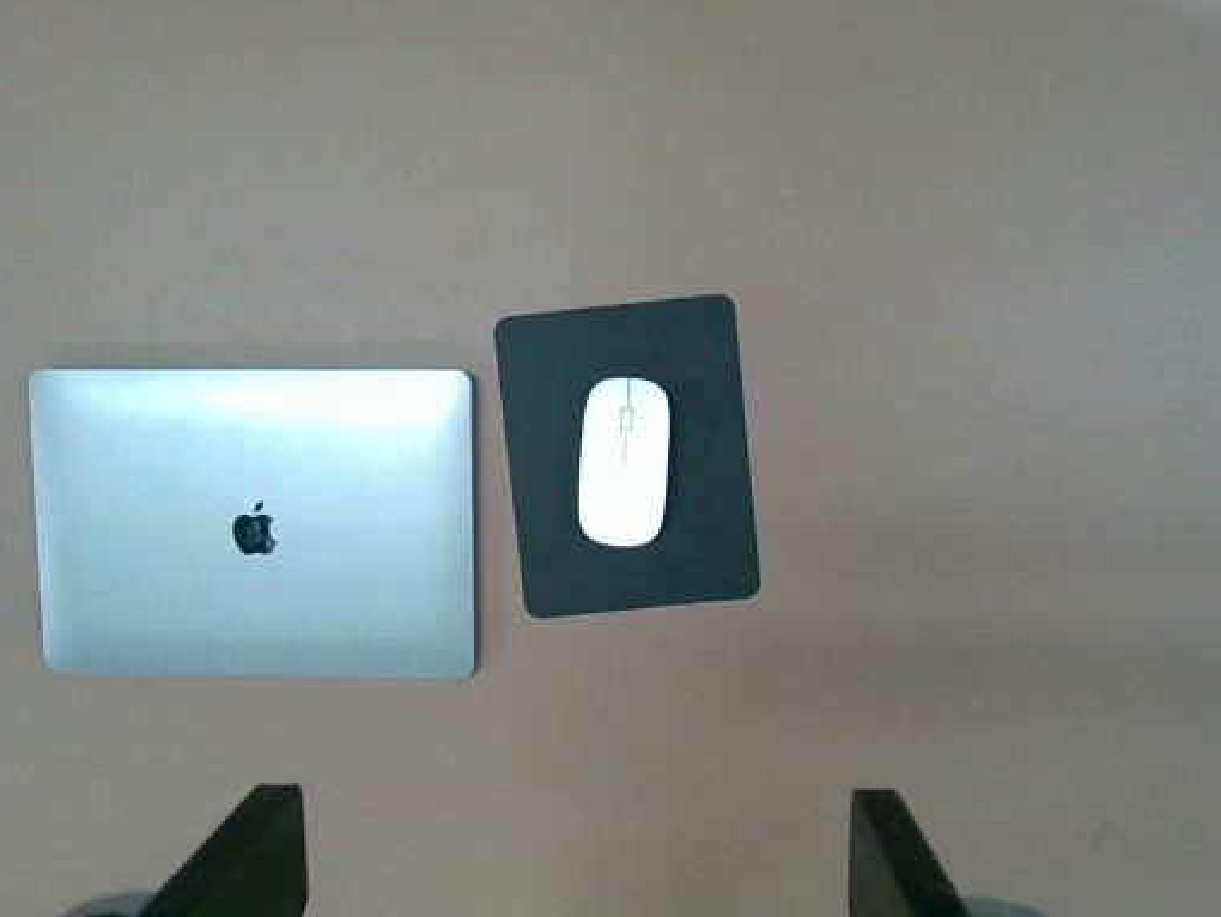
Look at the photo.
Check the length of the small glossy white oval mouse. Give it in centimeters. No need to be exact.

~11 centimetres

Find the depth of the small glossy white oval mouse. Give it in centimeters. No need to be exact.

~61 centimetres

is the small glossy white oval mouse thinner than 4 centimetres across

no

